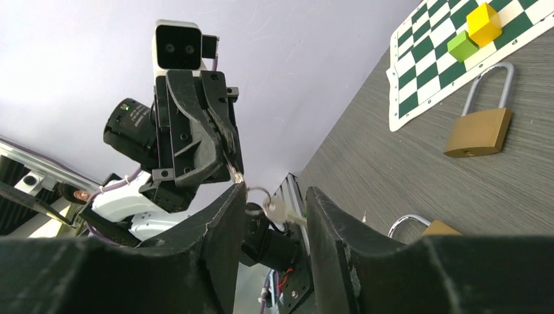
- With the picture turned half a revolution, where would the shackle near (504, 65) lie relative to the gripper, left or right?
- Left.
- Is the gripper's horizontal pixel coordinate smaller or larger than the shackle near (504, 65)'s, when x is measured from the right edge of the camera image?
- Larger.
